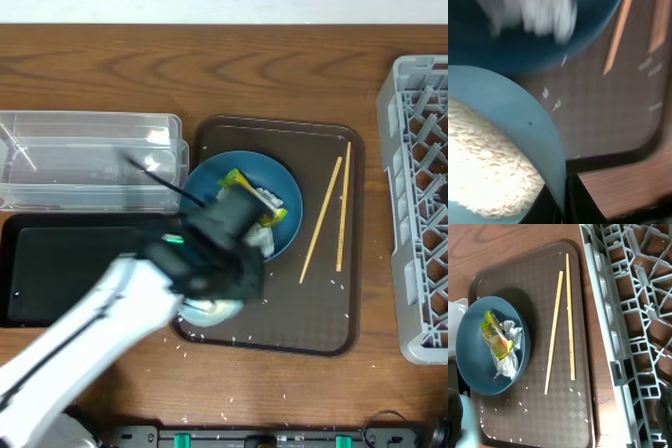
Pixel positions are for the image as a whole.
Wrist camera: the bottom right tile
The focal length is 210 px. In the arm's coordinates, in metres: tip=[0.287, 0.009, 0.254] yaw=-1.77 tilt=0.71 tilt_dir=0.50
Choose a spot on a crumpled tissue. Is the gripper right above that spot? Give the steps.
Crumpled tissue: pixel (507, 357)
Spot straight below the gripper: (636, 370)
Error right in the image ≈ -0.235 m
Error up in the image ≈ 0.017 m
Image right, in the arm's axes = (cos(yaw), sin(yaw)) = (cos(-1.77), sin(-1.77)) = (-0.198, -0.980)
Image up, in the arm's axes = (-sin(yaw), cos(yaw)) = (0.980, -0.198)
Move = error right × image right + error up × image up = -0.235 × (-0.198, -0.980) + 0.017 × (0.980, -0.198) = (0.063, 0.227) m
Goal = tip + move = (0.287, 0.009) + (0.063, 0.227) = (0.350, 0.236) m
Length of the move = √(0.063² + 0.227²) = 0.236 m
Lined up (within 0.02 m)? 0.236 ≥ 0.02, so no
